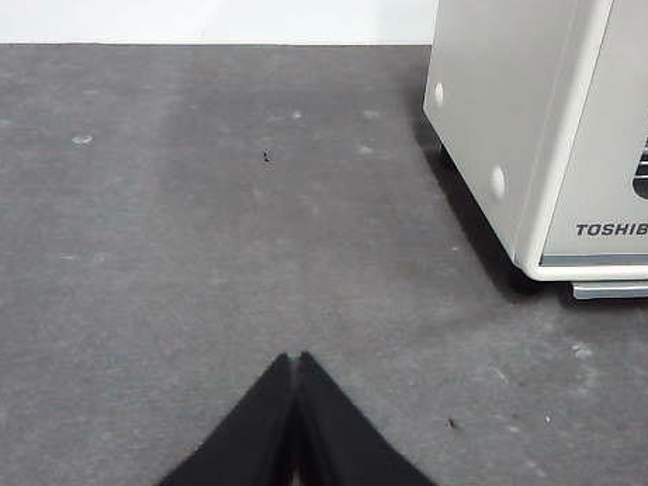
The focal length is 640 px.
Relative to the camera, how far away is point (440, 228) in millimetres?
401

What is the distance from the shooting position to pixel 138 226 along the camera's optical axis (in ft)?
1.268

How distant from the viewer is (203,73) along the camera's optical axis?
0.615 m

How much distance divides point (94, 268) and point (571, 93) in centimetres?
25.5

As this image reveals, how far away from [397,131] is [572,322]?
24.0 centimetres

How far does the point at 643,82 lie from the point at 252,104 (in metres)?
0.355

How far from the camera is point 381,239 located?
1.271 feet

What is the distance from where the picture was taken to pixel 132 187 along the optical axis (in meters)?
0.426

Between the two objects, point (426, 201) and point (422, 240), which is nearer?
point (422, 240)

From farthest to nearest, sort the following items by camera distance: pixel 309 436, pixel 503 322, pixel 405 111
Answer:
pixel 405 111 > pixel 503 322 > pixel 309 436

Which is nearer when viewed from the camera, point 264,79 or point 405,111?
point 405,111

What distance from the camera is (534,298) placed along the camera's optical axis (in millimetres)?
346

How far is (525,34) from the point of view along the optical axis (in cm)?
30.1

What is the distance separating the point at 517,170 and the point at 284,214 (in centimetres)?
15.2

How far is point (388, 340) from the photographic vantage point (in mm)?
313

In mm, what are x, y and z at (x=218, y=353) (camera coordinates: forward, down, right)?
(300, 52, -49)

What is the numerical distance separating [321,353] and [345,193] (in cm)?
15.6

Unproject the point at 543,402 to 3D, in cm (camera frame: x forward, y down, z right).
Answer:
(28.6, 6.9, 9.5)

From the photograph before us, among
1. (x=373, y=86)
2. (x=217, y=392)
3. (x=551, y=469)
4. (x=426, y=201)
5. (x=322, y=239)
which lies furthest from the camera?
(x=373, y=86)

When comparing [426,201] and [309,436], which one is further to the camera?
[426,201]

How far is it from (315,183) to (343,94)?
174 mm

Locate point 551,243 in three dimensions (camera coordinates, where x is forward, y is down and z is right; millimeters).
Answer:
(310, 0, 108)

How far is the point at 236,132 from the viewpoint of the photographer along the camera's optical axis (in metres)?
0.505
